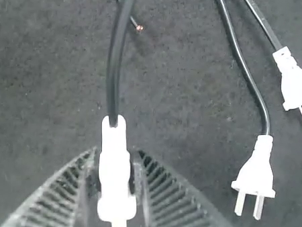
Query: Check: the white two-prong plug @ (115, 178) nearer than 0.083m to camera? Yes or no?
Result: No.
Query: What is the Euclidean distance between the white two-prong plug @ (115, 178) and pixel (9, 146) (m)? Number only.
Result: 0.104
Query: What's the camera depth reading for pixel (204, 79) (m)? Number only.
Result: 0.207
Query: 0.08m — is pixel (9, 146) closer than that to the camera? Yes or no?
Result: No.
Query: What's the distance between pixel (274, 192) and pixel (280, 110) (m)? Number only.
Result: 0.055
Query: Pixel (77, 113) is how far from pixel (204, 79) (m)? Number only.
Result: 0.087
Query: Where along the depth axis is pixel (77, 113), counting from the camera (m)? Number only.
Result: 0.197
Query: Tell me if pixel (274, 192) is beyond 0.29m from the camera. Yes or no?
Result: No.
